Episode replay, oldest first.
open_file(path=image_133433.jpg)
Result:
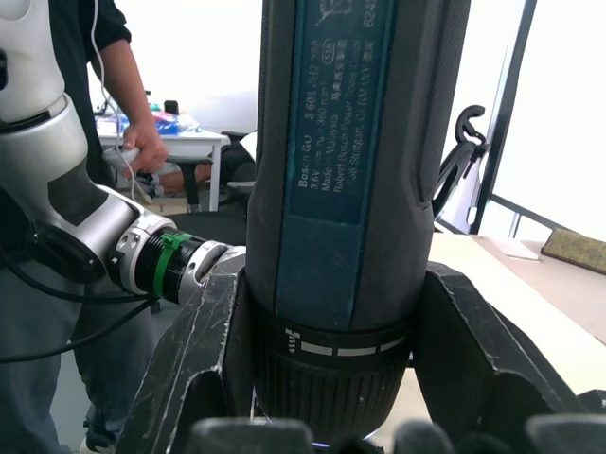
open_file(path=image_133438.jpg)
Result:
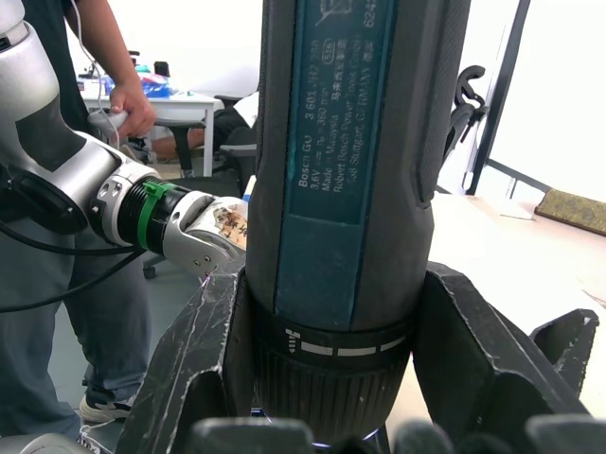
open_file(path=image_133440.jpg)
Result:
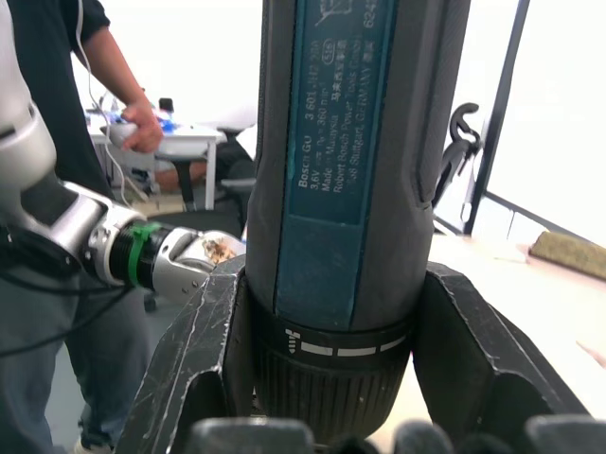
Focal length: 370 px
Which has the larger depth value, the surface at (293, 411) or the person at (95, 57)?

The person at (95, 57)

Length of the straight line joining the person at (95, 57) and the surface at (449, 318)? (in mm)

886mm

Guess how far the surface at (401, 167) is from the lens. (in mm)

62mm

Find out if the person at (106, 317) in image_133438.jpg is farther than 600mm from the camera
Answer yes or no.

Yes

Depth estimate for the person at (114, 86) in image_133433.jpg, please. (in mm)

761mm

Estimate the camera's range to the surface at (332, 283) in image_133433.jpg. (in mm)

68mm

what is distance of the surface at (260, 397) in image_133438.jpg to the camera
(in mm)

90mm

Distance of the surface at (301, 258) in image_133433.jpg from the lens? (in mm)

68mm

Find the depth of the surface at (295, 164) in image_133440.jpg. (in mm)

64mm

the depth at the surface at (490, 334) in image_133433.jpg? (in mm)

62mm

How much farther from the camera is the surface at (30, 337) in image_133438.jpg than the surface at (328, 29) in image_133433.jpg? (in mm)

587mm

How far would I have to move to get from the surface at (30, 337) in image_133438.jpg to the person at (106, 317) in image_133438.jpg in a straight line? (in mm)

174mm

